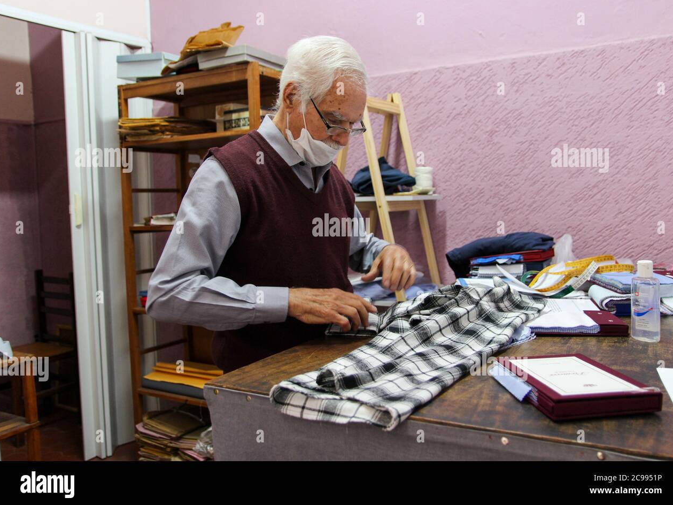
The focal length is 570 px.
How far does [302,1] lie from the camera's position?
2882mm

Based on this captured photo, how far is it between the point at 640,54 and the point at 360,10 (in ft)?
4.13

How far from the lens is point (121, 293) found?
3164mm

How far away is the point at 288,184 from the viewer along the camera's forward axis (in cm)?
155

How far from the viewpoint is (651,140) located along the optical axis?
7.14 feet

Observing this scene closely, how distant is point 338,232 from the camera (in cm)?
171

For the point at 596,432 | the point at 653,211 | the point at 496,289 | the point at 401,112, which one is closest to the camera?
the point at 596,432

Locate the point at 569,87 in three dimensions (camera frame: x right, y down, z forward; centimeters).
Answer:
(95, -67, 230)

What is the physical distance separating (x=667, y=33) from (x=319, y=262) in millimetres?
1644

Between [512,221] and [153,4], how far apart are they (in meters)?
2.46

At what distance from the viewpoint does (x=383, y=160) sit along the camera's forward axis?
257cm

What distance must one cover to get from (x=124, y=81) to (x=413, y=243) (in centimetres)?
185

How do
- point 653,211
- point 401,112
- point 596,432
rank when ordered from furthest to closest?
point 401,112 → point 653,211 → point 596,432

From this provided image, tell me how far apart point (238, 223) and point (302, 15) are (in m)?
1.84

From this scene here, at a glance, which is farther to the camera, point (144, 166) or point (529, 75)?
point (144, 166)

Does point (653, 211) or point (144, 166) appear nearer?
point (653, 211)

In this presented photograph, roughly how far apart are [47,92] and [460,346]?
3.84 meters

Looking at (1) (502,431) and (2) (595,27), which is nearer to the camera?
(1) (502,431)

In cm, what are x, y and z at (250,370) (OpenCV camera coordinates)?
(-17, 23, 111)

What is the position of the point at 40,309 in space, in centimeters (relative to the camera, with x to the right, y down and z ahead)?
(-203, 39, 390)

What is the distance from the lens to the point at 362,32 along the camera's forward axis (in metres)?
2.73

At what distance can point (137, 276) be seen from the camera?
336 centimetres

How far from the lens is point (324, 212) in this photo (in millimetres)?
1638
